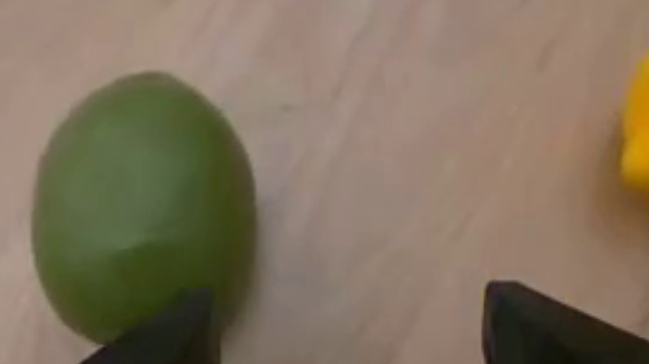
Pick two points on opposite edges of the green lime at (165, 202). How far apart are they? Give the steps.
Physical size ≈ 4.5 cm
Edge pixels: (33, 218), (254, 192)
Apparent size = √((254 − 33)² + (218 − 192)²) = 223 px
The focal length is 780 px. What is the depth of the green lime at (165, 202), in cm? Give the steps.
Distance = focal length × physical size / apparent size = 780 × 4.5 / 223 = 15.7 cm
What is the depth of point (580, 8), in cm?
21.0
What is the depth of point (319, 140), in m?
0.199
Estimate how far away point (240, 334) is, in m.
0.187
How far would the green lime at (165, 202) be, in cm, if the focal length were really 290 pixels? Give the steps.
Distance = focal length × physical size / apparent size = 290 × 4.5 / 223 = 5.9 cm
